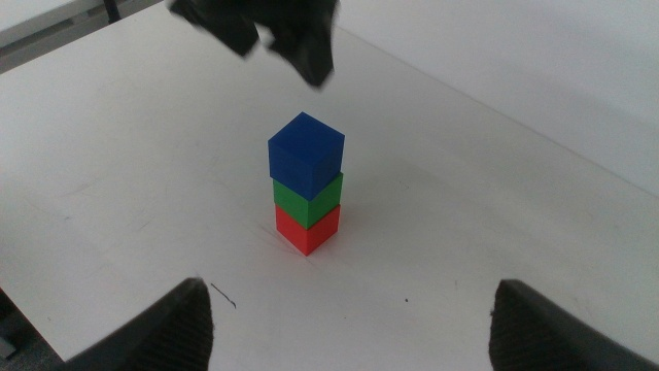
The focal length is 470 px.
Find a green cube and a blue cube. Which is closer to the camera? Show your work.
Green cube: pixel (305, 210), depth ≈ 45.2 cm
Blue cube: pixel (305, 147), depth ≈ 41.0 cm
Comparison: 41.0 < 45.2
Answer: blue cube
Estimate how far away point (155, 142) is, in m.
0.60
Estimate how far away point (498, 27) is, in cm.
63.6
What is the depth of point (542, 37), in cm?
60.5
